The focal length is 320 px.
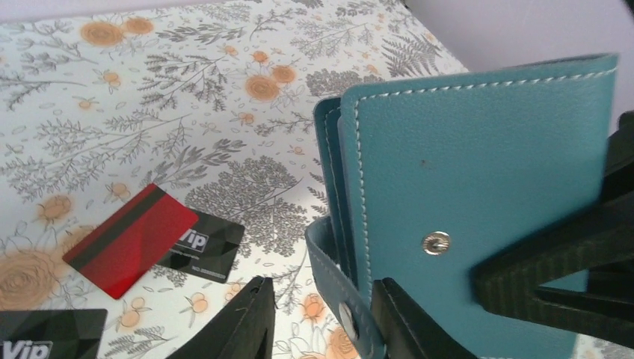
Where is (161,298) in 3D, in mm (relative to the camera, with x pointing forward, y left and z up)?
(243, 119, -91)

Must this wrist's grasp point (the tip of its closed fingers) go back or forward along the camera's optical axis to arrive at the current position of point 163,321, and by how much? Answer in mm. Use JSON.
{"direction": "forward", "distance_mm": 141}

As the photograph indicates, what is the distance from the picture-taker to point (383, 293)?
3.31 inches

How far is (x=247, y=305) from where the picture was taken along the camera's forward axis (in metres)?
0.073

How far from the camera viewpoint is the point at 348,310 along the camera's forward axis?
9.9 cm

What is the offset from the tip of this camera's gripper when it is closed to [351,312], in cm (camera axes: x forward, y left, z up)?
(0.2, -0.8, -0.6)

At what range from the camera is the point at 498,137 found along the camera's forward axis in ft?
0.280

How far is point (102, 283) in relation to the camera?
235mm

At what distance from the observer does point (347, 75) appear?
449 millimetres

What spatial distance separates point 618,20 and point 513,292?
56.7 centimetres

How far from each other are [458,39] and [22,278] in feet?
2.333

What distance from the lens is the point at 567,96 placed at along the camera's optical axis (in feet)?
0.261

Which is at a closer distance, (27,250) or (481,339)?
(481,339)

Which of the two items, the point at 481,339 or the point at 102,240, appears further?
the point at 102,240

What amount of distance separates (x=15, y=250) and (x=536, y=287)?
0.314 meters

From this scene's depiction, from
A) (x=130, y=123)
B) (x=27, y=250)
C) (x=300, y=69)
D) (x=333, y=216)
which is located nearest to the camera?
(x=333, y=216)

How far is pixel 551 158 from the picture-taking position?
87 mm

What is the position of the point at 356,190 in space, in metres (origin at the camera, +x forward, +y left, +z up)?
(0.093, -0.011, -0.003)

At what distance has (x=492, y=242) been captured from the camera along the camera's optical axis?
0.100 m

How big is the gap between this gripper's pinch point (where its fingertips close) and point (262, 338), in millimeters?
21

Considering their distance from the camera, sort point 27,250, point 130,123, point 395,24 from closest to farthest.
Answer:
point 27,250 < point 130,123 < point 395,24

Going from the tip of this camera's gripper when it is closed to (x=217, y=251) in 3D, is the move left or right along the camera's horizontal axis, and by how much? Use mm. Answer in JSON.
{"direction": "left", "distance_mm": 88}

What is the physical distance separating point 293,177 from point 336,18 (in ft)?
1.036

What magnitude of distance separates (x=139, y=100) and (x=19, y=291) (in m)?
0.189

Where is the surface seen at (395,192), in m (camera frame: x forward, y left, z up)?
(0.093, -0.022, -0.004)

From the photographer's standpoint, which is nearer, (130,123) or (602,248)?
(602,248)

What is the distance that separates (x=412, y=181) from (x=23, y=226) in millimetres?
289
